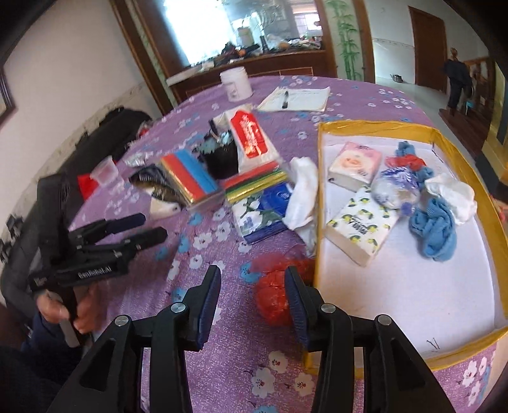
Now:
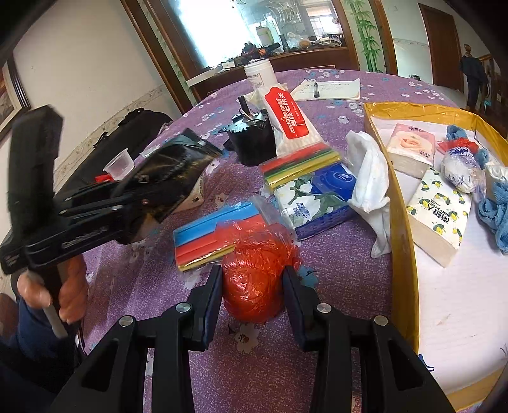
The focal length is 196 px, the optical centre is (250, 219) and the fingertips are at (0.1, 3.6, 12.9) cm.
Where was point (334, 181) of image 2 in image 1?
[276, 199]
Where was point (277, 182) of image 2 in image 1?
[234, 199]
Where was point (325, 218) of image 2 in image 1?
[266, 229]
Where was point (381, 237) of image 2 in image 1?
[308, 245]
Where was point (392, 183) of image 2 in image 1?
[320, 203]
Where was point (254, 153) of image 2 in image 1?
[221, 169]
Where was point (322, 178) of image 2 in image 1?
[267, 197]
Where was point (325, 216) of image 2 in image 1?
[266, 228]
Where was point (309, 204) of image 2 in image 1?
[255, 218]
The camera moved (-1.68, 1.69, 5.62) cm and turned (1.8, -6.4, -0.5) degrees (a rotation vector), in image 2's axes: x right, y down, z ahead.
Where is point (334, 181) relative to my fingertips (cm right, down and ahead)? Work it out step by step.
Same point in image 1: (276, 199)
Lens distortion: too large to triangulate
Depth: about 14.9 cm
Right of the camera: about 7.0 cm
Down from the camera: about -3.1 cm
Offset = (right, down, depth) - fingertips = (7.0, -3.1, 14.9) - (0.1, 3.6, 12.9) = (6.9, -6.7, 2.0) cm
Between the fingers? no
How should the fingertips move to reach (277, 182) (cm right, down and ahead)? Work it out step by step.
Same point in image 1: (234, 199)
Lens distortion: small
Without the rotation = (234, 199) rotated by (-1.8, 6.4, 0.5) degrees = (256, 205)
Disparity in y = 205 - 182 = 23 px
Pixels from centre = 205 - 219 = -14 px
Depth = (focal length * move down - pixels from centre * move ahead) / disparity = (196 * 1.69 - (-14) * 5.62) / 23 = (331.24 - (-78.68)) / 23 = 409.92 / 23 = 17.8 cm
Right of the camera = (x - centre x) * depth / focal length = (277 - 250) * 17.8 / 196 = 2.5 cm
Down from the camera = (y - centre y) * depth / focal length = (182 - 219) * 17.8 / 196 = -3.4 cm
Offset = (right, down, depth) - fingertips = (2.5, -3.4, 17.8) - (0.1, 3.6, 12.9) = (2.4, -7.0, 4.9) cm
Between the fingers? no
